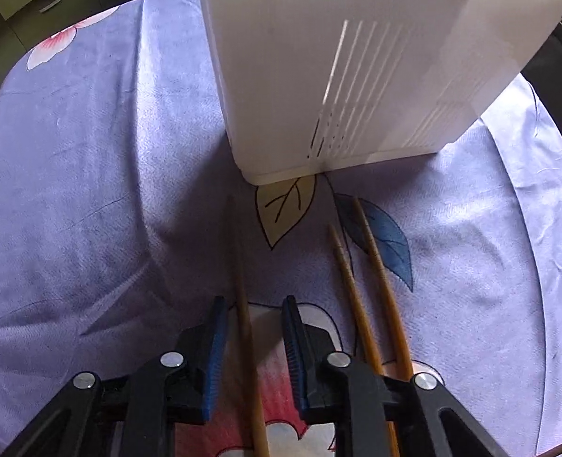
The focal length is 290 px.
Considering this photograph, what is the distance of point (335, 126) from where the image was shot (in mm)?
106

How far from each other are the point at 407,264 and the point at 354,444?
4.28 inches

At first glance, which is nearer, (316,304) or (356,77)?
(356,77)

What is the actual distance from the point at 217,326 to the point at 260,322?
3.4 cm

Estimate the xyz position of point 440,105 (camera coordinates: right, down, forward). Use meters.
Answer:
(0.071, -0.054, 0.104)

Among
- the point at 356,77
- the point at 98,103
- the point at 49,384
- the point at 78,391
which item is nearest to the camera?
the point at 78,391

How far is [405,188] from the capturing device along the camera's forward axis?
0.154 m

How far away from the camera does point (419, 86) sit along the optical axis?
0.292 feet

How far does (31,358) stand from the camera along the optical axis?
10.6 cm

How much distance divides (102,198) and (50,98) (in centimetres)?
12.9

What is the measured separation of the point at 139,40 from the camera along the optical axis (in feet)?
0.595

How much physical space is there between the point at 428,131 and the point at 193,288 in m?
0.141

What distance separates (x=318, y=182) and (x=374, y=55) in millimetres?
82

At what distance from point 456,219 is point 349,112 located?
103 millimetres

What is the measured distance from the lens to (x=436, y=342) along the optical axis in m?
0.129

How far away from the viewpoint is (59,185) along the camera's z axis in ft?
0.457

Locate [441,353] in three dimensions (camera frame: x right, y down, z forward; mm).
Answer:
(88, 66, 127)

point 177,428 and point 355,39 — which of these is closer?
point 355,39

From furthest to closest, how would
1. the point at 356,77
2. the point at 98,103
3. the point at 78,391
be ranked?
the point at 98,103 > the point at 356,77 > the point at 78,391

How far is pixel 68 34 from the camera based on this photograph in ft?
0.631

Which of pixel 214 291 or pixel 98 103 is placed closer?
pixel 214 291

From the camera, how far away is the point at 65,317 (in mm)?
117

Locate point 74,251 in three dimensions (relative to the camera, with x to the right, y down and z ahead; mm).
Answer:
(-113, 12, 128)
